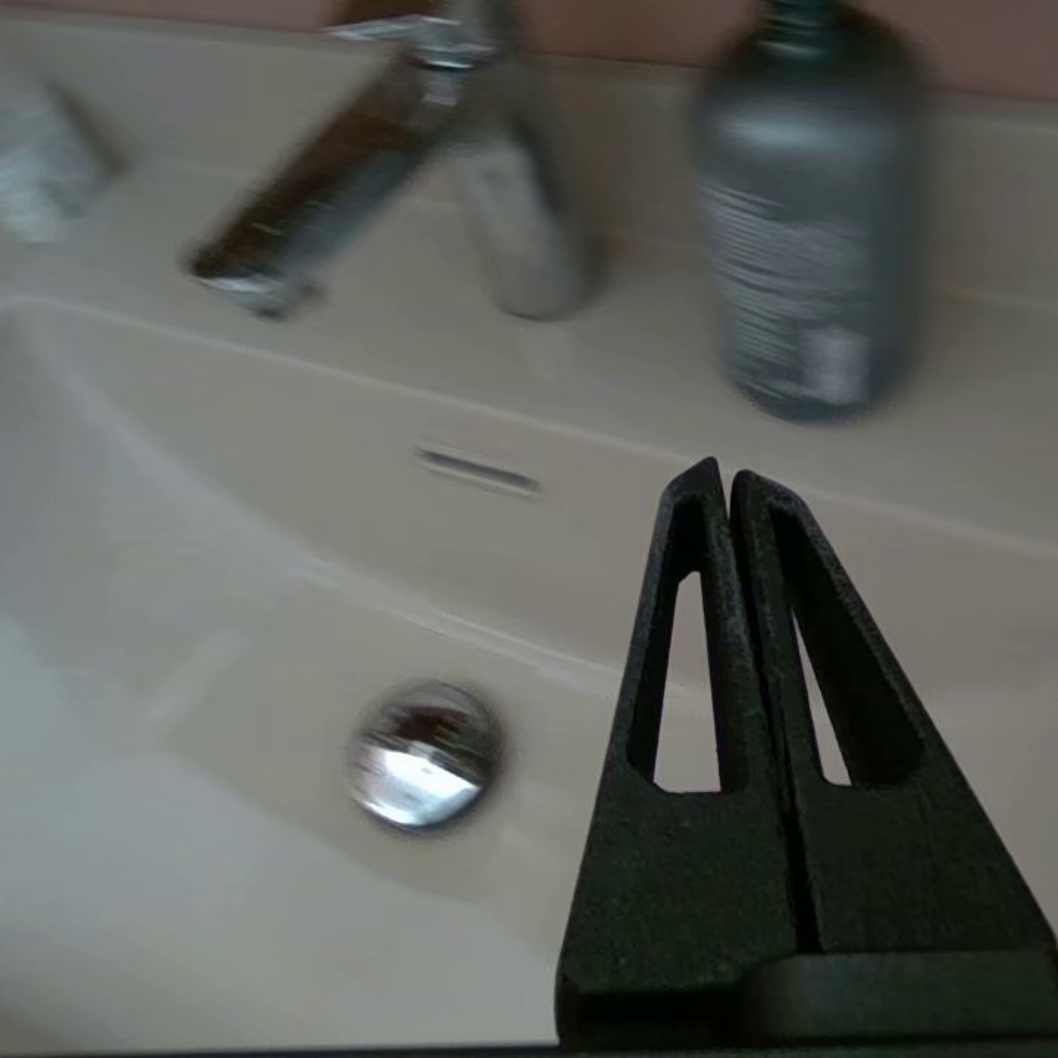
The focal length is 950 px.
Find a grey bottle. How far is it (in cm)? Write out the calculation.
Position in the image: (811, 100)
Edges: (703, 210), (922, 210)
Size in pixels = 922 - 703 = 219 px
Real size ≈ 6.6 cm
Depth = focal length * real size / size in pixels = 950 * 6.6 / 219 = 28.6 cm
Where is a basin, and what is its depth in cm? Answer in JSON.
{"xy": [165, 538], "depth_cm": 51.6}
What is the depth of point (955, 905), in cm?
7.1
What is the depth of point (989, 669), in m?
0.341
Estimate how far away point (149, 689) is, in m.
0.477
